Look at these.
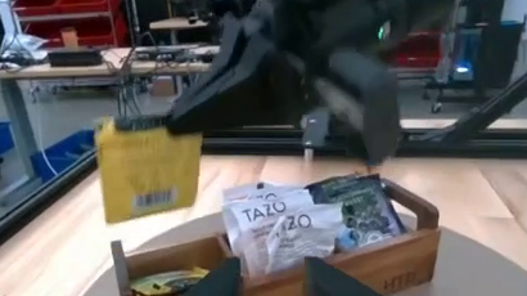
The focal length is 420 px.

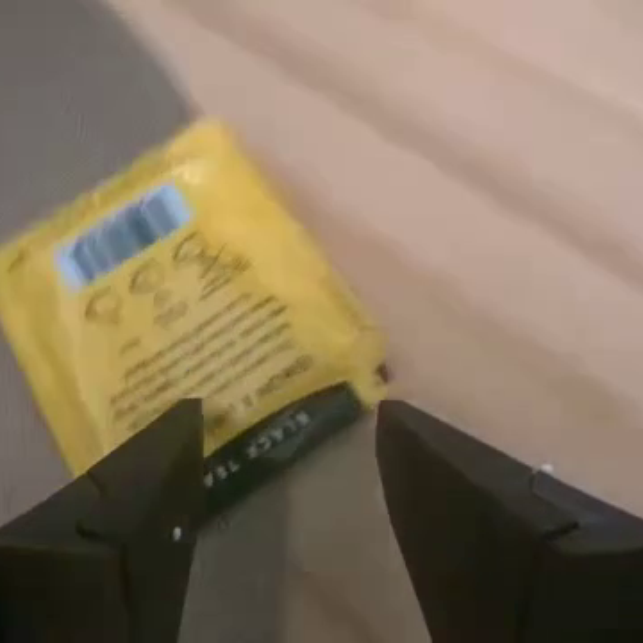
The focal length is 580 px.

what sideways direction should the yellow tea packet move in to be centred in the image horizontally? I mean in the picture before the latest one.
Right

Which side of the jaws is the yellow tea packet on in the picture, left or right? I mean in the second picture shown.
Left

